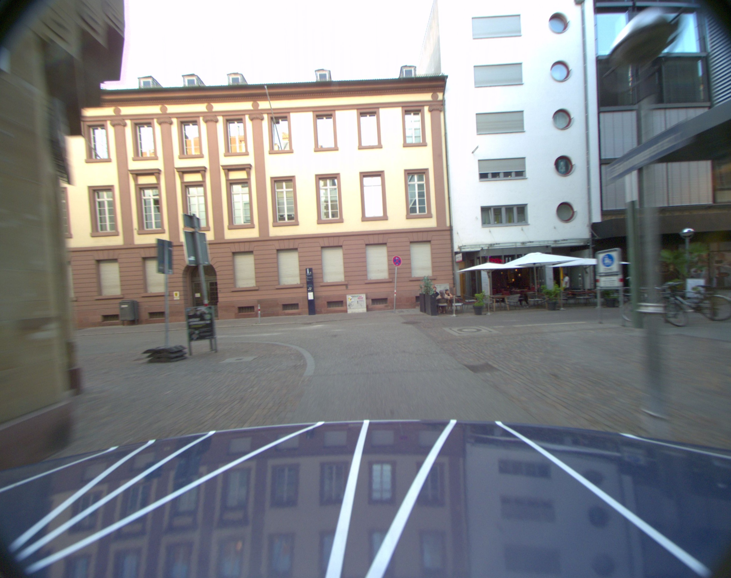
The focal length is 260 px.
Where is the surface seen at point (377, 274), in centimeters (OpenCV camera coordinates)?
(63, -107, 1585)

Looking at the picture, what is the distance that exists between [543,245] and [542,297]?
4.84 meters

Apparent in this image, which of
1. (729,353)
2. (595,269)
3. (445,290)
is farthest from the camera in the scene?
(445,290)

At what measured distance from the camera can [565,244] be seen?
15.7m

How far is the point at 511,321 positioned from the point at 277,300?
12403 millimetres

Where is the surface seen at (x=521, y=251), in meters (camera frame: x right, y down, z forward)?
(9.50, -2.48, 15.81)

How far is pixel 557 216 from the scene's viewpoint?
15.7m

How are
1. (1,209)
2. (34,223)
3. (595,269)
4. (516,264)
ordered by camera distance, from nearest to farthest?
(1,209)
(34,223)
(595,269)
(516,264)

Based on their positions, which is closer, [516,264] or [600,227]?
[516,264]

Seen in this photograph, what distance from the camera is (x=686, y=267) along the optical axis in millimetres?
13338

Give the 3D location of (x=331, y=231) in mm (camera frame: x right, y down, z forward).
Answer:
(-2148, -3637, 15563)

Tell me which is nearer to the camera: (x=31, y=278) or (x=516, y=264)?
(x=31, y=278)

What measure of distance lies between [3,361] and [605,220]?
75.7 feet

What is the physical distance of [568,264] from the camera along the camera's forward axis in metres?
13.1

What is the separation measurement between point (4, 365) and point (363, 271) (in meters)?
13.8

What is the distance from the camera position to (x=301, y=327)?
12.5m

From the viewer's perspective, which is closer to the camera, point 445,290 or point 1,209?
point 1,209

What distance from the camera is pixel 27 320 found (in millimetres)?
2416

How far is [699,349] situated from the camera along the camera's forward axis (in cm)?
519

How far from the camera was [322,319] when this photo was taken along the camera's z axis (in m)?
14.2

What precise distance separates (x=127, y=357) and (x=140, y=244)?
1136 centimetres

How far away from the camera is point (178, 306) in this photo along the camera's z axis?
50.7 feet

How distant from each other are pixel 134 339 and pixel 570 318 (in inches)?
725
